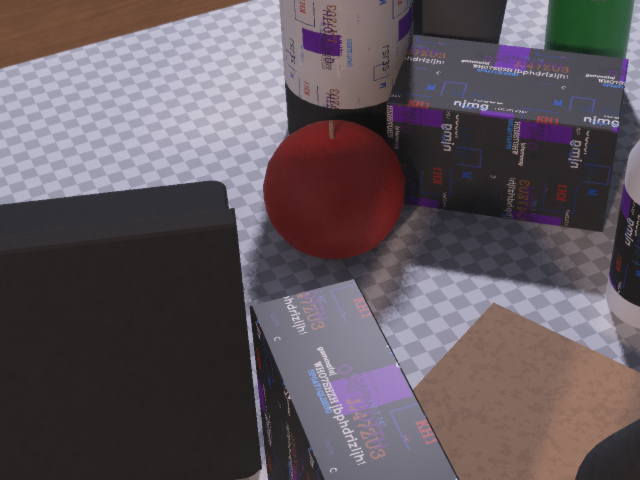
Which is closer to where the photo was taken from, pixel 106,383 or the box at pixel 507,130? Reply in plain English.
Pixel 106,383 is nearer the lens.
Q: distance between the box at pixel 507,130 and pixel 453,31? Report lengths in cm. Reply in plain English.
I'd say 10.2 cm.
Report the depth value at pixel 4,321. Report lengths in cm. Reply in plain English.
Roughly 43.0 cm from the viewpoint.
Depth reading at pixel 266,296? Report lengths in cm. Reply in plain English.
The camera is 65.2 cm from pixel 266,296.
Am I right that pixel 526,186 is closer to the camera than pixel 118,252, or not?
no
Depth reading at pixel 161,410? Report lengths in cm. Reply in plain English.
Pixel 161,410 sits about 49.9 cm away.
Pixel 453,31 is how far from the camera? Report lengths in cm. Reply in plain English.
Approximately 72.6 cm.
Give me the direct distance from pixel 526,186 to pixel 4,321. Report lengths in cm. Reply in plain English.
Roughly 33.3 cm.
